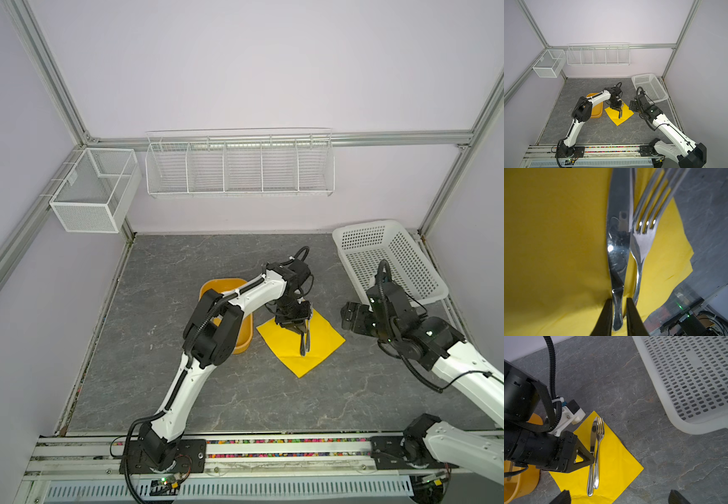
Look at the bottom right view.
### Forward distance along the approach axis, fingertips to the knife at [593, 436]? Reply in plain English.
Something like 0.212 m.

### Distance from the jaw tips to the paper napkin at [613, 467] along the approach axis? Reply in plain English.
Approx. 0.150 m.

### Should the jaws be shifted right to match up with the paper napkin at [613, 467]?
no

### Looking at the image, does the knife at [593, 436] sit to the right of the end effector?
no

